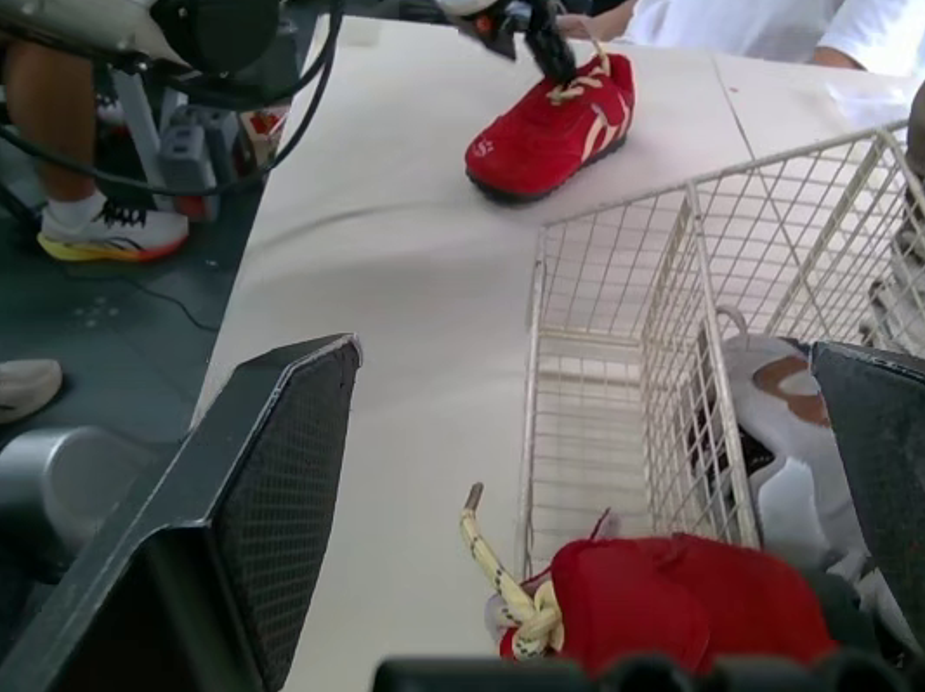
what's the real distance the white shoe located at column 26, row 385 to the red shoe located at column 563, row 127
About 1003 millimetres apart.
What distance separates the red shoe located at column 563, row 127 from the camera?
Looks like 486 millimetres.
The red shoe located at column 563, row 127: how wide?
Roughly 67 millimetres.
